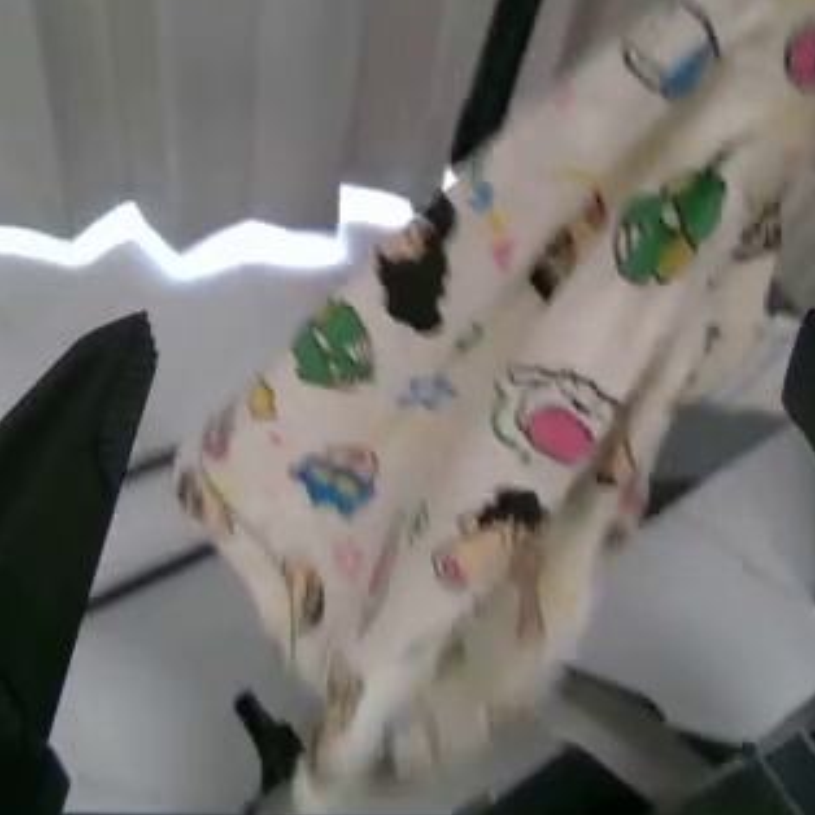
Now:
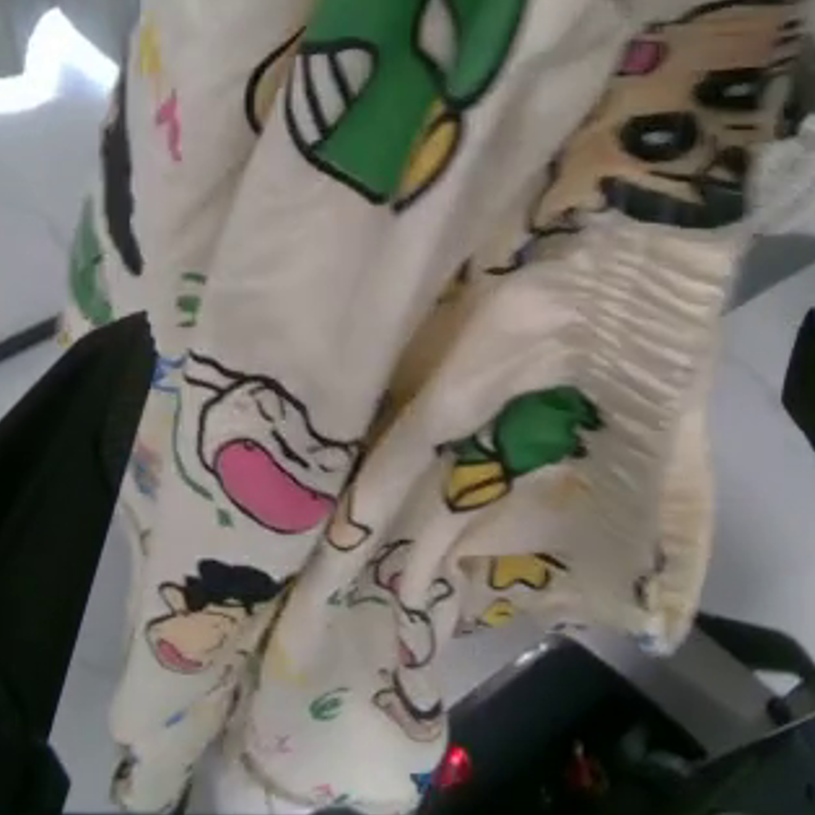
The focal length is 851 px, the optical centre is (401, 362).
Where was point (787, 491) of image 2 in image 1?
[765, 653]
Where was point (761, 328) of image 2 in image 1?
[732, 505]
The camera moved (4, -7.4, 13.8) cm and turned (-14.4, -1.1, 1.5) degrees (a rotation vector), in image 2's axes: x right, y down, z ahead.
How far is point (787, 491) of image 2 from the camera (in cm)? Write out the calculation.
Same point in image 1: (765, 653)
Lens distortion: small
Without the rotation = (765, 653) rotated by (14.4, 1.1, -1.5) degrees = (770, 421)
Shift in y = 421 - 491 = -70 px
Pixels from centre = 421 - 362 = 59 px
Depth = (focal length * move down - pixels from centre * move ahead) / shift = (851 * (-7.4) - 59 * 13.8) / (-70) = (-6297.4 - 814.2) / (-70) = -7111.6 / (-70) = 101.6 cm
